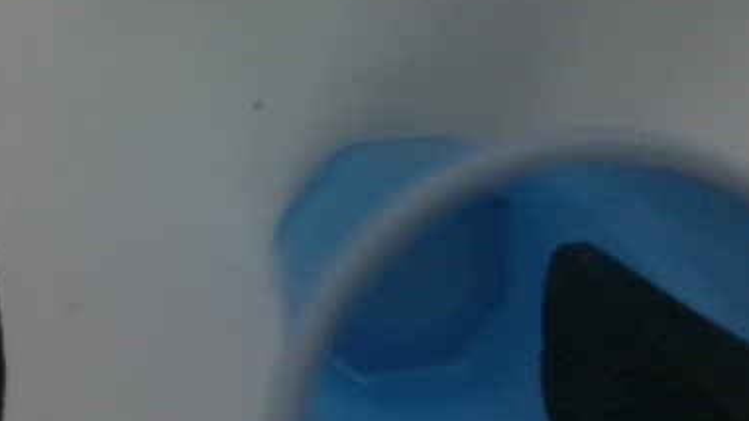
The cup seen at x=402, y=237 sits 0.060 metres from the gripper's fingertips.
